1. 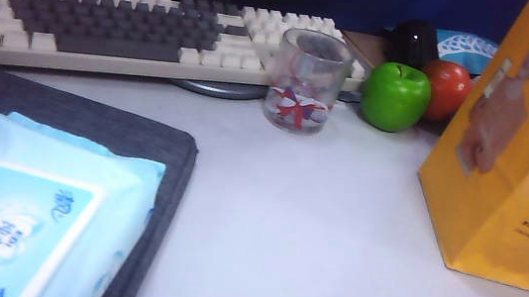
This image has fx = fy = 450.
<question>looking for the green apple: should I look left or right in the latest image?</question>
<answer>Right.</answer>
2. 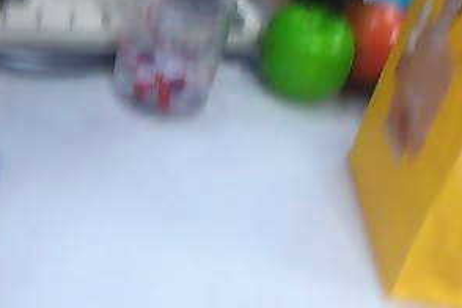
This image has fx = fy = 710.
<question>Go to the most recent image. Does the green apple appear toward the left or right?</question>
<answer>Right.</answer>
